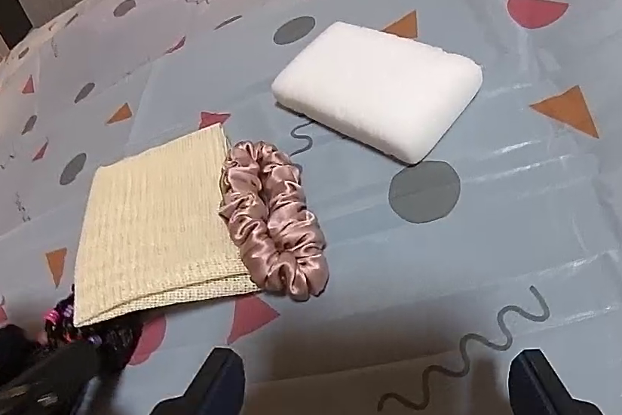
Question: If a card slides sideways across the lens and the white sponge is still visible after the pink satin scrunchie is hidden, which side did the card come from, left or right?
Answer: left

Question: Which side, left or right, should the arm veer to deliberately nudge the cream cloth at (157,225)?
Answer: left

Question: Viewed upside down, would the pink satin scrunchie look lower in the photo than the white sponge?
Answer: no

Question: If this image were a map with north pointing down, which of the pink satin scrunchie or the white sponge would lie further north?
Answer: the pink satin scrunchie

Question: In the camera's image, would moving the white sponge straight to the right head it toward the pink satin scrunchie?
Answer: no

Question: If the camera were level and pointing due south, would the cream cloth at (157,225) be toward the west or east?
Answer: east

